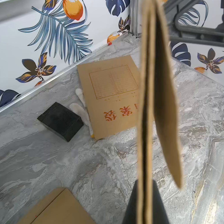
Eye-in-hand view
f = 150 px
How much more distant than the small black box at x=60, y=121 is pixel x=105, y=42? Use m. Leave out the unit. 0.254
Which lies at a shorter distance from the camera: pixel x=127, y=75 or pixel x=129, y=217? pixel x=129, y=217
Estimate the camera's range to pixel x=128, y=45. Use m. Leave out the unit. 0.729
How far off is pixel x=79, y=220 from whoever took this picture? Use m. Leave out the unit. 0.383
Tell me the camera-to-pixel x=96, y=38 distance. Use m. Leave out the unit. 0.677
